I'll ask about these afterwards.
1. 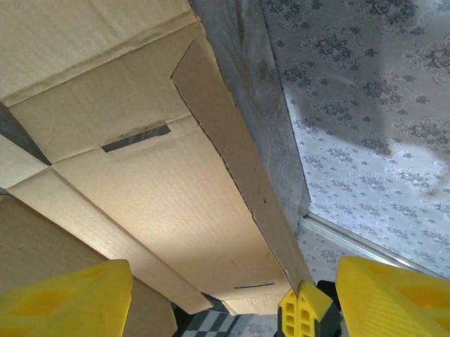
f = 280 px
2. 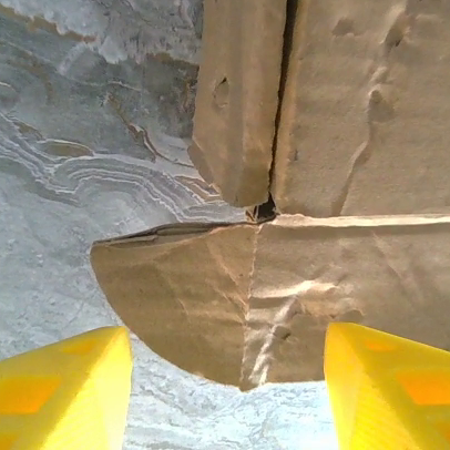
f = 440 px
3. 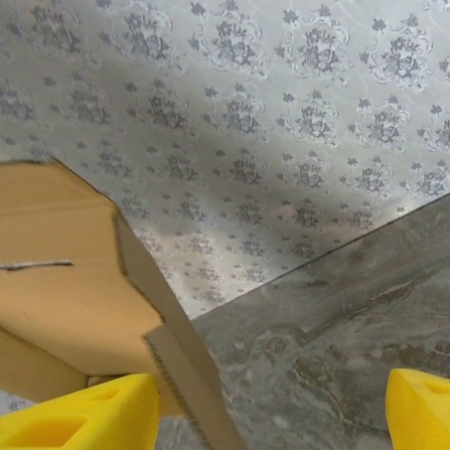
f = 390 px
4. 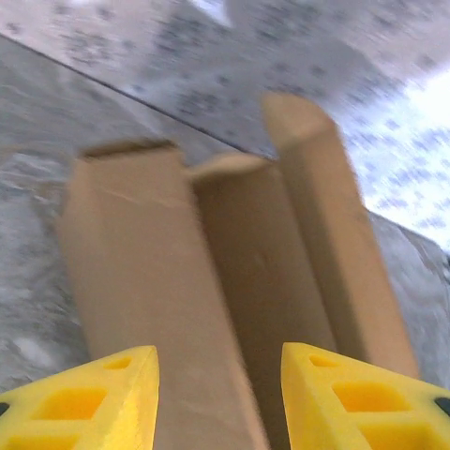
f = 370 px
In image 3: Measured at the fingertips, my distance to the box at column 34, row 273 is 235 millimeters.
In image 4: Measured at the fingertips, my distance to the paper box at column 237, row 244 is 195 millimeters.
